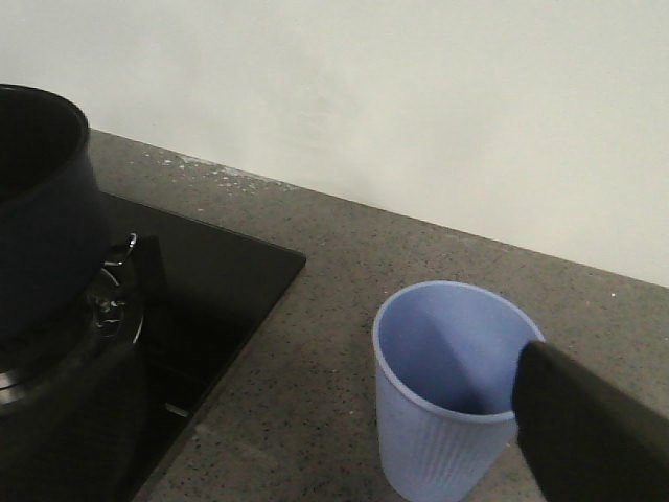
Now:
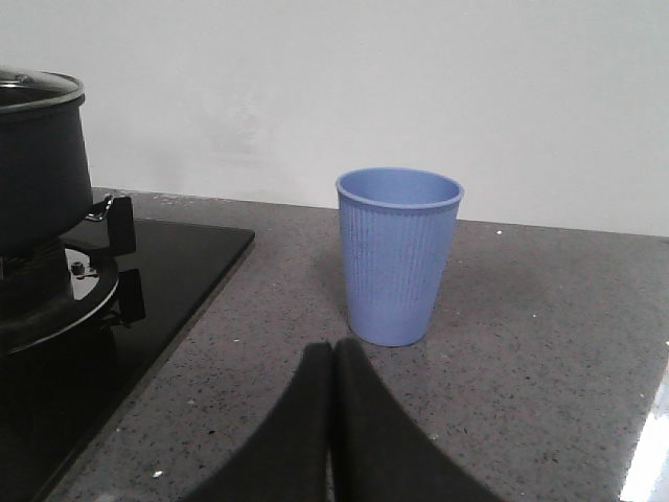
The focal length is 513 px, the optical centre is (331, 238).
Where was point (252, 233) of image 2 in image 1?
[303, 259]
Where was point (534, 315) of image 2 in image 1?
hidden
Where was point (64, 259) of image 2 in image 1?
[77, 313]
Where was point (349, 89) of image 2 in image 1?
[449, 87]
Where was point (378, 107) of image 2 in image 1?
[485, 114]
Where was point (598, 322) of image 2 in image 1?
out of view
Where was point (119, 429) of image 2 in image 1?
out of view
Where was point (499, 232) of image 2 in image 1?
[612, 295]
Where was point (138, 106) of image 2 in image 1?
[198, 70]
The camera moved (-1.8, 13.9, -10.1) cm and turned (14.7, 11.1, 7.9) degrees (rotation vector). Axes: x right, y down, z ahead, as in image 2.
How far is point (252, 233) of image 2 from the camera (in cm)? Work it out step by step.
Match in image 1: (303, 259)
Lens distortion: small
With the camera's turn undone = (303, 259) rotated by (-14.7, -11.1, -7.9) degrees = (210, 409)
Disparity in y = 409 - 233 = 176 px
Pixels from centre = 409 - 238 = 171 px
Depth = (focal length × move down - pixels from centre × move ahead) / disparity = (513 × 13.9 - 171 × (-10.1)) / 176 = (7130.7 - (-1727.1)) / 176 = 8857.8 / 176 = 50.3 cm
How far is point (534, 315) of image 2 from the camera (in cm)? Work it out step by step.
Match in image 1: hidden, so can't triangulate
Estimated depth ≈ 39.8 cm
